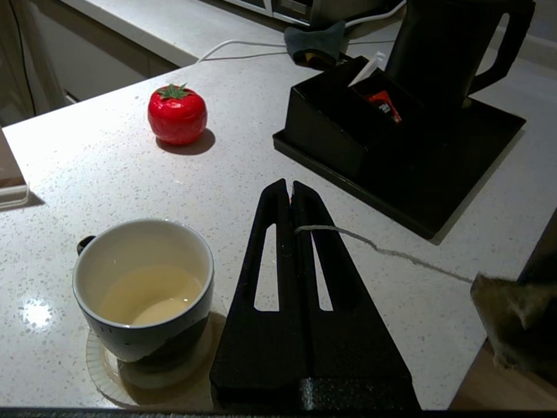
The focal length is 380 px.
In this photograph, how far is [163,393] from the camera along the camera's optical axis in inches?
11.25

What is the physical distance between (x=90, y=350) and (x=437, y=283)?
33.2 centimetres

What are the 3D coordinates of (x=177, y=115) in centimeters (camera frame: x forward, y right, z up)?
(46.1, -12.5, 11.5)

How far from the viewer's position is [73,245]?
0.367 meters

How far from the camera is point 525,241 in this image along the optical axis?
0.447 metres

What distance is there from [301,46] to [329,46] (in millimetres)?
51

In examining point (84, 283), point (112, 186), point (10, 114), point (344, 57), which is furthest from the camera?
point (10, 114)

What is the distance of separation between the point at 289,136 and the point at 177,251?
0.861 feet

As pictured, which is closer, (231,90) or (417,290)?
(417,290)

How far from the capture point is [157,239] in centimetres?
28.3

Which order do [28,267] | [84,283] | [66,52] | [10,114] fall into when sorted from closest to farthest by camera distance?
[84,283] < [28,267] < [66,52] < [10,114]

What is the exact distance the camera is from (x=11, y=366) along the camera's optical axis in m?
0.280

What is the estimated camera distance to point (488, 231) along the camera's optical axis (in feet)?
1.489

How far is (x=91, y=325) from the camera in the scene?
0.228m

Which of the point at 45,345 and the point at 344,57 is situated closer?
the point at 45,345

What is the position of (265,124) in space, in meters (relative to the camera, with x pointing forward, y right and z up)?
(0.560, -0.020, 0.125)

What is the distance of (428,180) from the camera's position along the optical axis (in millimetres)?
493

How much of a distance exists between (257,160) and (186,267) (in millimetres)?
242

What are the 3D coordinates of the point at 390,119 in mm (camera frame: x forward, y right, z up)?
(478, 138, 111)

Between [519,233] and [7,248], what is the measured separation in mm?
559

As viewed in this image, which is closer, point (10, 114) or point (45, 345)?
point (45, 345)

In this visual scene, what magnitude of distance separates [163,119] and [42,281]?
0.758 feet

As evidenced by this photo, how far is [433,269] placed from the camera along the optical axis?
1.327 feet
